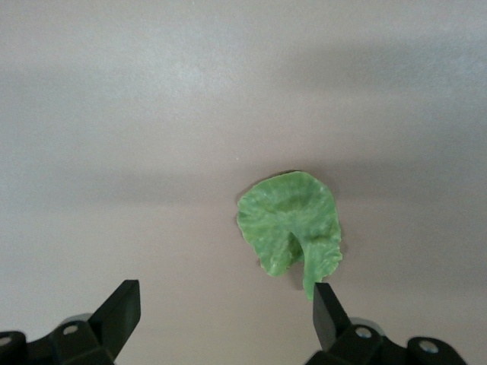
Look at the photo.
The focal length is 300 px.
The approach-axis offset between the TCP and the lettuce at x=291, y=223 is 5.4 inches.
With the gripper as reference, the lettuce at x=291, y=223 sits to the right.
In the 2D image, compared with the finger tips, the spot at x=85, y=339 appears lower.
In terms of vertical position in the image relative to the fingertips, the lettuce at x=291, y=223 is further up.
